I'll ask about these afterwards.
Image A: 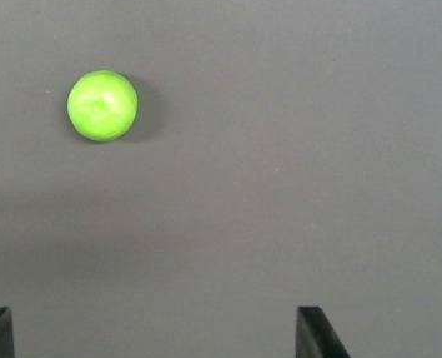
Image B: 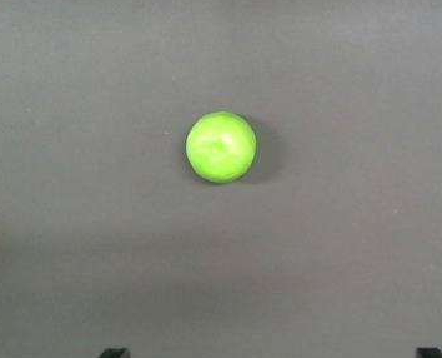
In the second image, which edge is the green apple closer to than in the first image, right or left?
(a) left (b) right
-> (b) right
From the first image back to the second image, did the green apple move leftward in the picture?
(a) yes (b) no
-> (b) no
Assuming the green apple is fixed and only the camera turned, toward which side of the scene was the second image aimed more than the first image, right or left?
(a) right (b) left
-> (b) left
